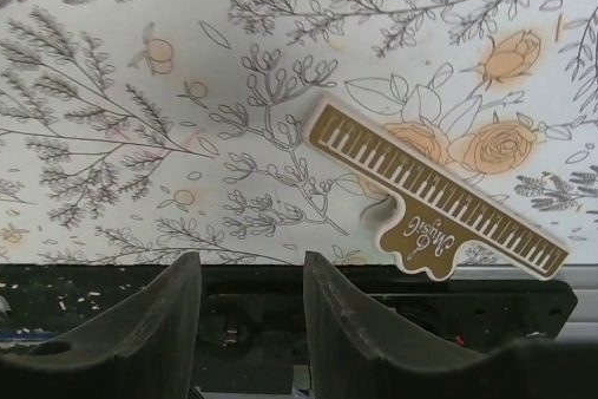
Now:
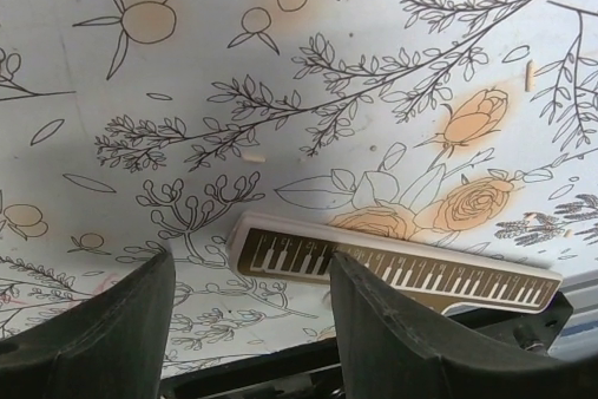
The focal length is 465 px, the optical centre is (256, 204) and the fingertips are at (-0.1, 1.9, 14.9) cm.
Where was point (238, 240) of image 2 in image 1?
[308, 115]
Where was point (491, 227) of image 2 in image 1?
[512, 178]
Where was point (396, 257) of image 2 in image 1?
[433, 174]
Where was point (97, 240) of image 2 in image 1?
[202, 91]
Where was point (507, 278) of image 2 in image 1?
[522, 231]
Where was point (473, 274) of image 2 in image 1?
[493, 216]
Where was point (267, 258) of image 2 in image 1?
[333, 136]
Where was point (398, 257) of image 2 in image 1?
[434, 175]
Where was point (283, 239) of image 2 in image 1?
[349, 123]
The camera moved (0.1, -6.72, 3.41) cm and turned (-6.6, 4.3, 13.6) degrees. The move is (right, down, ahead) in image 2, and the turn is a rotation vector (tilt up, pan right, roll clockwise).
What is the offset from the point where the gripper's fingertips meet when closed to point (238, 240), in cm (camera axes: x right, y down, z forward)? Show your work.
Same point in image 1: (308, 115)
Lens distortion: small
Corrected for the turn = (308, 115) rotated by (6.6, -4.3, -13.6) degrees = (245, 53)
Disparity in y = 53 - 240 = -187 px
Pixels from centre = 53 - 204 = -151 px
Depth = (focal length * move down - pixels from centre * move ahead) / disparity = (465 * (-6.72) - (-151) * 3.41) / (-187) = (-3124.8 - (-514.91)) / (-187) = -2609.89 / (-187) = 14.0 cm
Right of the camera = (x - centre x) * depth / focal length = (238 - 256) * 14.0 / 465 = -0.5 cm
Down from the camera = (y - centre y) * depth / focal length = (240 - 204) * 14.0 / 465 = 1.1 cm
From the fingertips = (right, down, depth) - fingertips = (-0.5, 1.1, 14.0) - (-0.1, 1.9, 14.9) = (-0.4, -0.8, -0.9) cm
Between the fingers? maybe
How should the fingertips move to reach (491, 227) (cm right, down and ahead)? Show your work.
Same point in image 1: (512, 178)
Lens distortion: small
Corrected for the turn = (512, 178) rotated by (6.6, -4.3, -13.6) degrees = (454, 71)
Disparity in y = 71 - 227 = -156 px
Pixels from centre = 71 - 204 = -133 px
Depth = (focal length * move down - pixels from centre * move ahead) / disparity = (465 * (-6.72) - (-133) * 3.41) / (-156) = (-3124.8 - (-453.53)) / (-156) = -2671.27 / (-156) = 17.1 cm
Right of the camera = (x - centre x) * depth / focal length = (491 - 256) * 17.1 / 465 = 8.6 cm
Down from the camera = (y - centre y) * depth / focal length = (227 - 204) * 17.1 / 465 = 0.8 cm
From the fingertips = (right, down, depth) - fingertips = (8.6, 0.8, 17.1) - (-0.1, 1.9, 14.9) = (8.7, -1.1, 2.2) cm
Between the fingers? no
